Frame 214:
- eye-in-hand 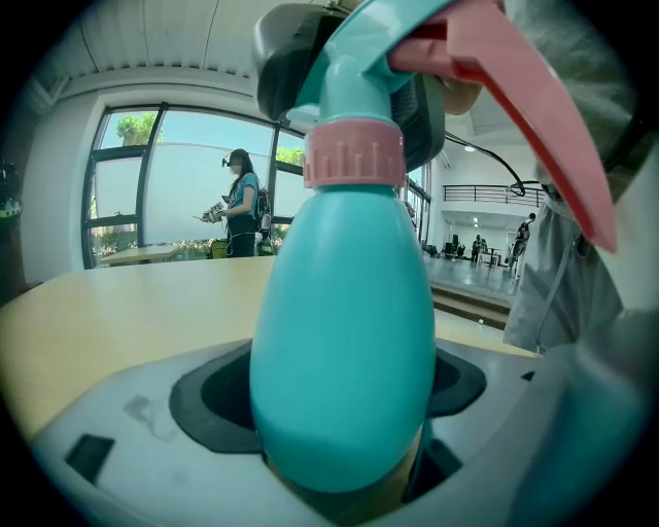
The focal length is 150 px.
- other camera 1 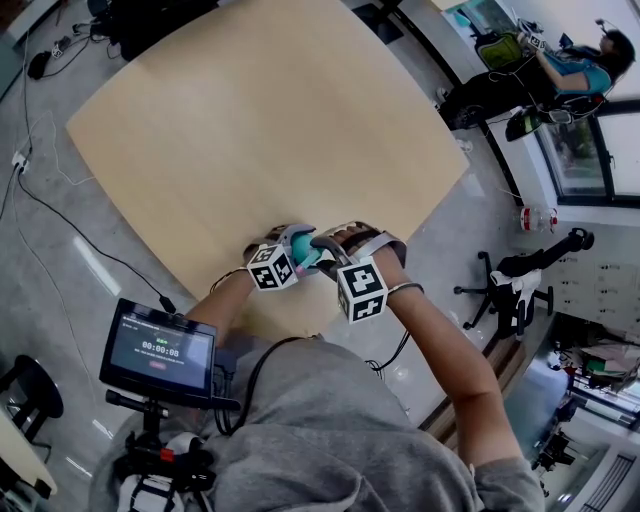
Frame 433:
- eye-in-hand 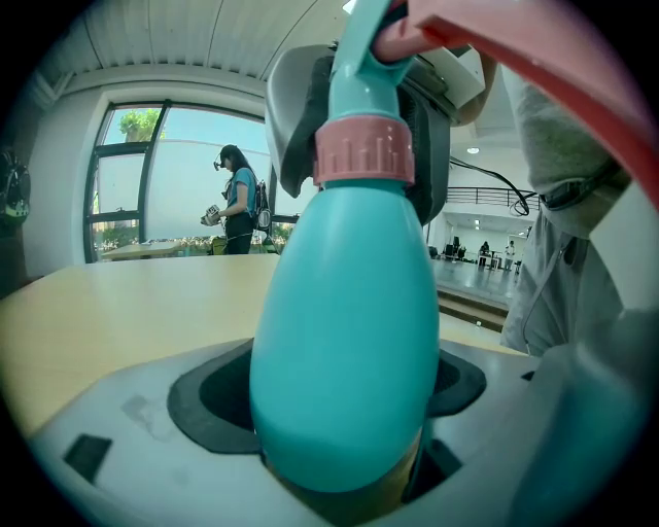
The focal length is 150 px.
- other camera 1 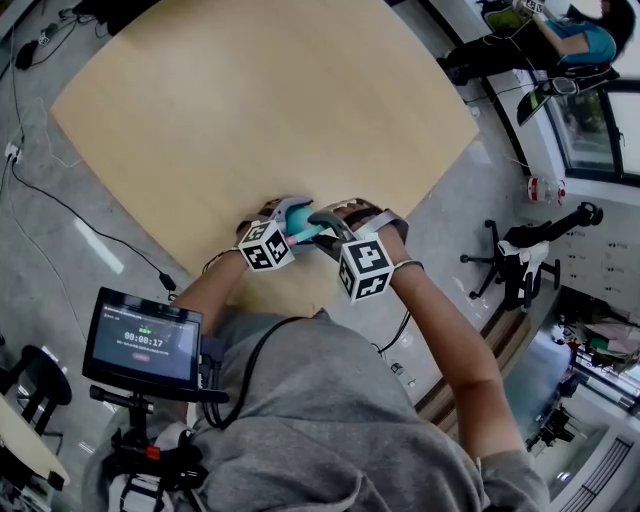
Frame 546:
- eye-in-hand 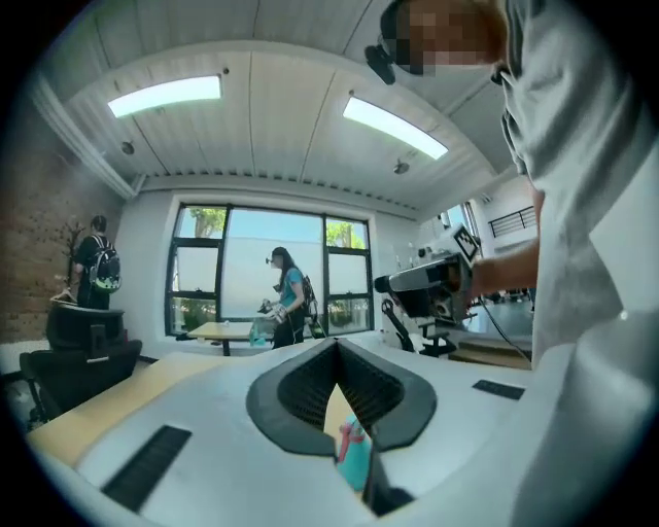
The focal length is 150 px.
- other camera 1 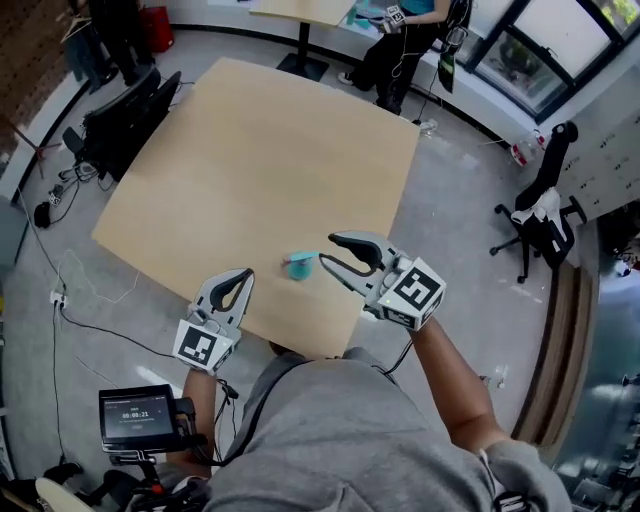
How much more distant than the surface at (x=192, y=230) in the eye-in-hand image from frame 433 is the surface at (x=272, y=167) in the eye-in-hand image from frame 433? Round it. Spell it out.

forty-six centimetres

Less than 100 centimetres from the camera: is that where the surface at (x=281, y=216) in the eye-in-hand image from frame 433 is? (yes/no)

no

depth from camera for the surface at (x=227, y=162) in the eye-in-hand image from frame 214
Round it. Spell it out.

one hundred sixty-four centimetres

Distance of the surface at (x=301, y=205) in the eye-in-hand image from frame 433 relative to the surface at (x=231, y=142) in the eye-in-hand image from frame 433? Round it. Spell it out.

one hundred forty-four centimetres

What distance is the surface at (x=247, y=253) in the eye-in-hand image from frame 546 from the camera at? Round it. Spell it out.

two hundred thirty-six centimetres

